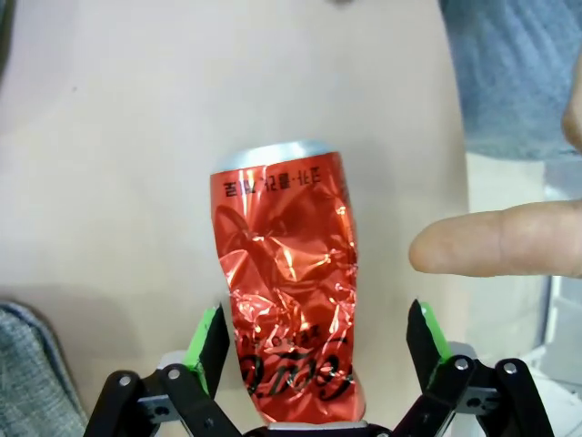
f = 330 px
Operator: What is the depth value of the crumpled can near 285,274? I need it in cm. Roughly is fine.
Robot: 11 centimeters
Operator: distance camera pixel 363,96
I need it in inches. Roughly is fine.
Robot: 6 inches
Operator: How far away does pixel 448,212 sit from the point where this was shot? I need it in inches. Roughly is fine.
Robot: 6 inches
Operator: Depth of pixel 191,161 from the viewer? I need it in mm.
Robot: 147 millimeters
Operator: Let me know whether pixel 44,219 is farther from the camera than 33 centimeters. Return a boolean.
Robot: false
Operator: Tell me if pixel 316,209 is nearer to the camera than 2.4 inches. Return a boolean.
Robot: false
